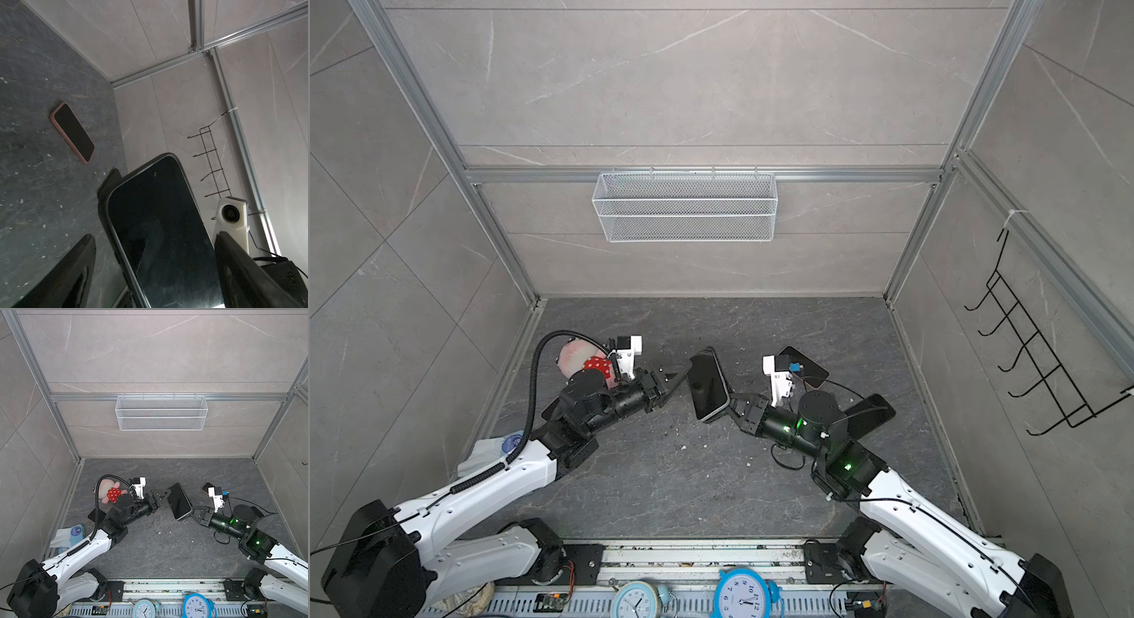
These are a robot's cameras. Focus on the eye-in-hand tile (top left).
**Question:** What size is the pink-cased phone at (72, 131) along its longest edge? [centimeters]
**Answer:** ~15.0 centimeters

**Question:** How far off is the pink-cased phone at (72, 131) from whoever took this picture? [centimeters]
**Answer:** ~44.1 centimeters

